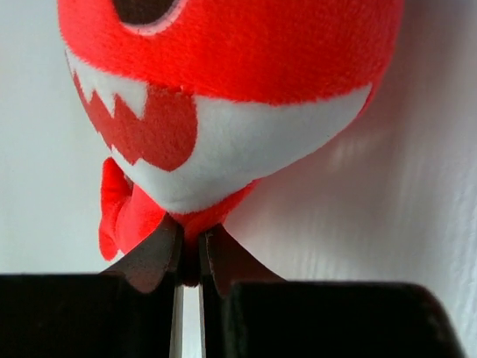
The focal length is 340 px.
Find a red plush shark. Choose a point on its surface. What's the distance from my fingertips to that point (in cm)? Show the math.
Where the fingertips would meet: at (192, 208), depth ≈ 14.9 cm
Red plush shark: at (220, 62), depth ≈ 7.5 cm
Ahead = object depth - fingertip depth = 7.5 - 14.9 = -7.4 cm
Right of the fingertips ≈ 0.8 cm
Down from the fingertips ≈ -4.2 cm
Distance = √(ahead² + right² + down²) = √((-7.4)² + 0.8² + (-4.2)²) = 8.5 cm
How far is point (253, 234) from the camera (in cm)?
17.9
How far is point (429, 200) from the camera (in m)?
0.133
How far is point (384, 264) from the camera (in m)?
0.145
